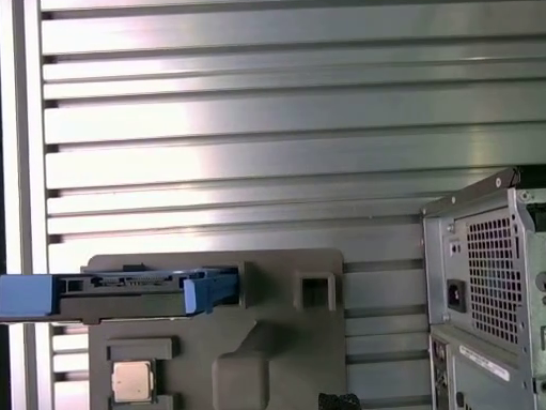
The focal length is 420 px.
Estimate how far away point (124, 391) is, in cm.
34.1
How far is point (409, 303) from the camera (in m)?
0.369
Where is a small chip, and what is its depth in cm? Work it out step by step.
Position in the image: (133, 377)
Edge pixels: (112, 382), (153, 381)
Apparent size = sqrt((153 - 112)^2 + (382 - 381)^2) = 41 px
Actual size: about 3.3 cm
Depth = focal length * actual size / apparent size = 420 * 3.3 / 41 = 33.8 cm
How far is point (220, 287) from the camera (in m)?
0.266
